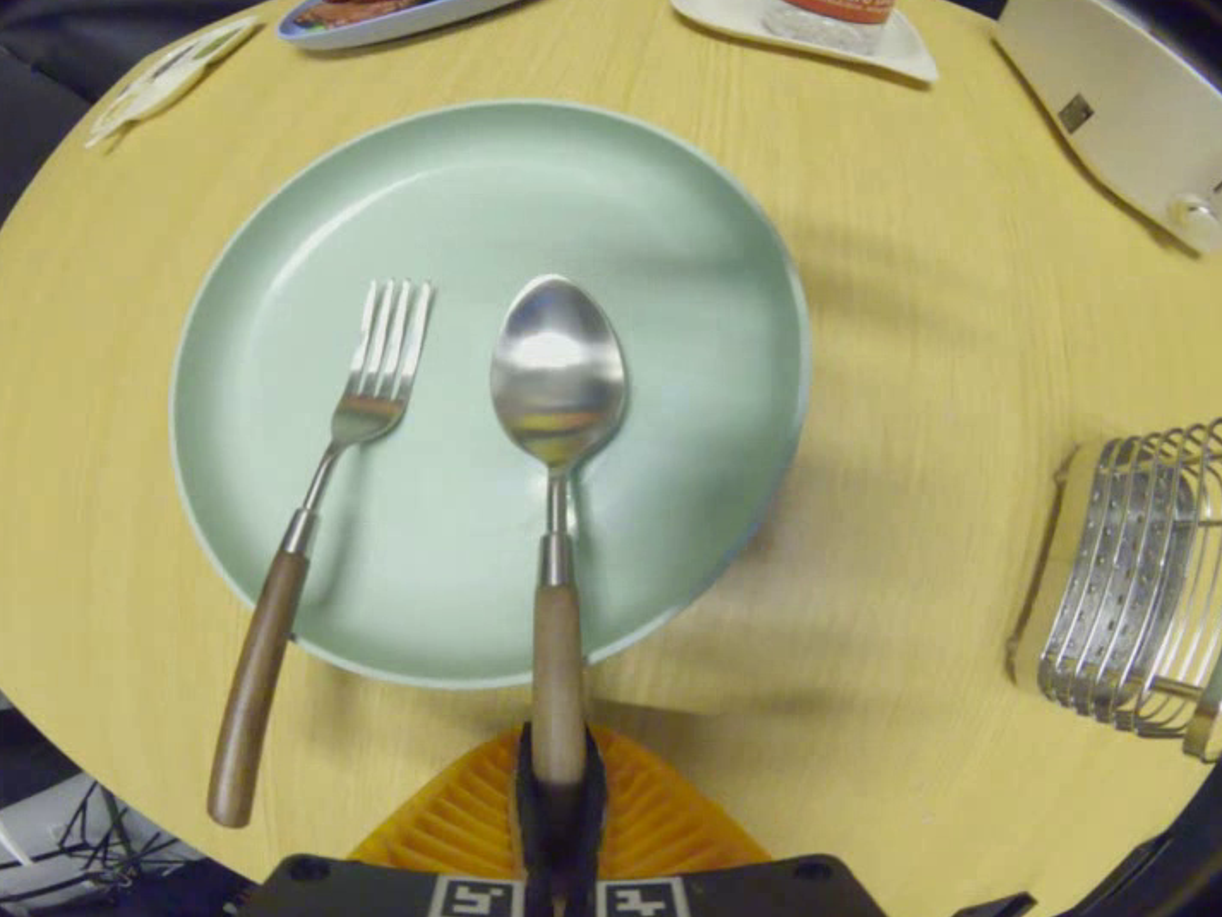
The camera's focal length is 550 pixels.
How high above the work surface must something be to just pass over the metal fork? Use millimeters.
56 millimetres.

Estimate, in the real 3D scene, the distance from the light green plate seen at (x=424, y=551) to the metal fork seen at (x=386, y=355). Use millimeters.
69 millimetres.

